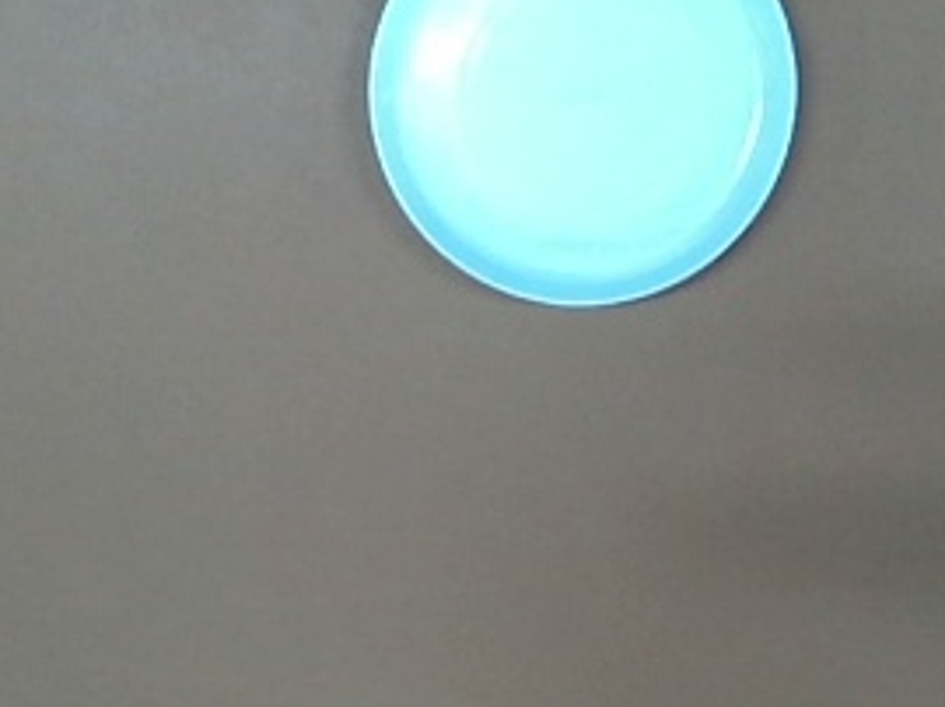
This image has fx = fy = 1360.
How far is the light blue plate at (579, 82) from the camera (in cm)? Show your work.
Physical span ≈ 18.6 cm
Edges: (369, 91), (796, 91)
Span in the image = 796 − 369 = 427 px
Depth = focal length × physical span / span in the image = 1360 × 18.6 / 427 = 59.2 cm
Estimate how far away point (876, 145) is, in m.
0.60
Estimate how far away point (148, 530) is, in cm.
64.6
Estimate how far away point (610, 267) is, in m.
0.61
